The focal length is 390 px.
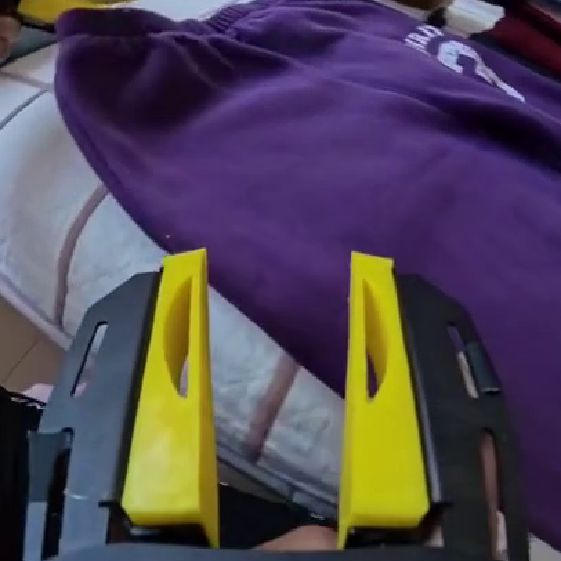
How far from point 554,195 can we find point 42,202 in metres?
0.405

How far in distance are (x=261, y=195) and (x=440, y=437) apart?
0.188m

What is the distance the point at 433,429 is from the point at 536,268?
20.1 cm

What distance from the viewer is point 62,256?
0.275m

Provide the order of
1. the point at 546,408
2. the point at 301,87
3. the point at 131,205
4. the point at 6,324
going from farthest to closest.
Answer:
the point at 6,324, the point at 301,87, the point at 131,205, the point at 546,408

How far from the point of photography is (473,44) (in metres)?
0.427

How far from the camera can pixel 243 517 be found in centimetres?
19.1

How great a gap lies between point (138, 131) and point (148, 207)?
0.080 metres

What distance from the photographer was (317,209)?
227 millimetres

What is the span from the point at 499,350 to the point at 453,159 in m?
0.141

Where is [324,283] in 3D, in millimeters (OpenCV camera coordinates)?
(22, 2, 200)

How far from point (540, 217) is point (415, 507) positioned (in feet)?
0.829

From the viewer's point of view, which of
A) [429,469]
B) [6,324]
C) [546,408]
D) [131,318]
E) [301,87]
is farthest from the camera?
[6,324]

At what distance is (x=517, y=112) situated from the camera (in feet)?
0.939

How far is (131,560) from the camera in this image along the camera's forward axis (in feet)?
0.148

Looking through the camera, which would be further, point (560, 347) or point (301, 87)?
point (301, 87)

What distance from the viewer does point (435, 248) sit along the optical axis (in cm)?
21.8

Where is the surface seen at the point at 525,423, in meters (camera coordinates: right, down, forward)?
(0.128, 0.072, 0.170)

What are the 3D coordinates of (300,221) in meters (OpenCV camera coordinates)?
(0.011, -0.034, 0.222)

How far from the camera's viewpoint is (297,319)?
0.201 m

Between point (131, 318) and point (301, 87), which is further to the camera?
point (301, 87)

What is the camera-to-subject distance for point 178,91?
0.288m

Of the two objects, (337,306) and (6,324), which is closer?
(337,306)
